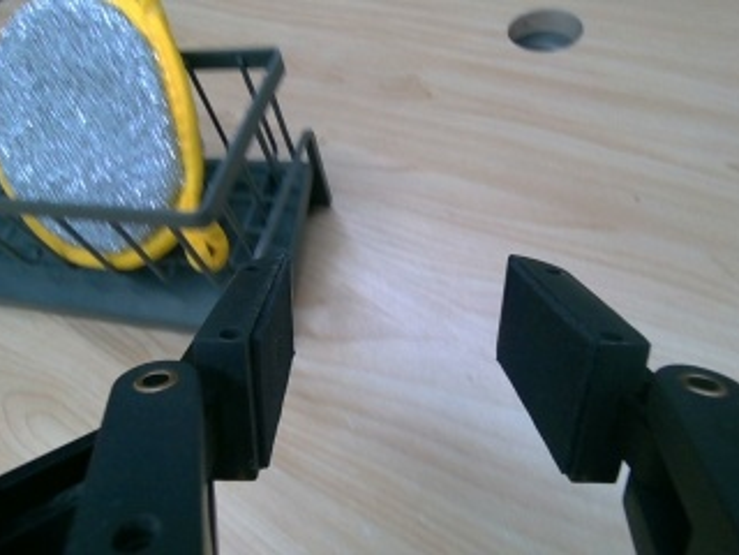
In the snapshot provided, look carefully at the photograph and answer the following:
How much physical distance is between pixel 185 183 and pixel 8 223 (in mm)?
159

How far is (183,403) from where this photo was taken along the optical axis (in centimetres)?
6.4

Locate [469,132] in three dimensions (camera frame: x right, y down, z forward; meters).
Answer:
(0.062, -0.089, 0.310)

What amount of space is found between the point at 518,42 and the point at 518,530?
0.315 metres

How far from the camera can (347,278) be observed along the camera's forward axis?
0.266 m

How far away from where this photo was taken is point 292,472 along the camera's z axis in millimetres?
218

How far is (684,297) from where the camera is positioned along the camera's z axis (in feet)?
0.768

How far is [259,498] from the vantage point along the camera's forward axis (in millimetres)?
214

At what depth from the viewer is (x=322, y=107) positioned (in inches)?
13.54

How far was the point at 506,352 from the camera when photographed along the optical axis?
107 millimetres

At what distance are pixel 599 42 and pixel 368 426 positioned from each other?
294mm

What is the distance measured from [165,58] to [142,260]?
0.086m

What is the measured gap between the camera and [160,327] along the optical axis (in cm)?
26.3

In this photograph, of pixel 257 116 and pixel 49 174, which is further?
pixel 49 174

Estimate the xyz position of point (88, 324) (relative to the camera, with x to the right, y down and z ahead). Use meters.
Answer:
(-0.156, 0.026, 0.275)

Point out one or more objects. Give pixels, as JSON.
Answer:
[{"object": "rack", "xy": [250, 218]}]

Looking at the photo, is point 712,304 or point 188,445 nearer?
point 188,445

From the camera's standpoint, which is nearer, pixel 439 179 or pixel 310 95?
pixel 439 179
